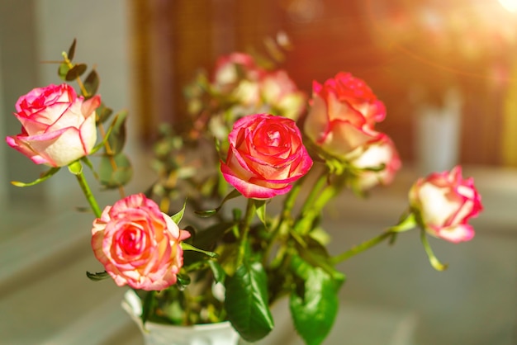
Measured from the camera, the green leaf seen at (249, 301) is 0.64m away.
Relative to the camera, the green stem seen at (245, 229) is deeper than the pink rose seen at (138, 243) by 0.09m.
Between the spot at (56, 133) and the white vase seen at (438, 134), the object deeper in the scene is the white vase seen at (438, 134).
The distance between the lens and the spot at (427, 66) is 1.53m.
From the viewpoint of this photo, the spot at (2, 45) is 1.48m away.
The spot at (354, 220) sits 1.55m from the camera.
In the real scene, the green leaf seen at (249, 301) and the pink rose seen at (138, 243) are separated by 0.10m, point to point.
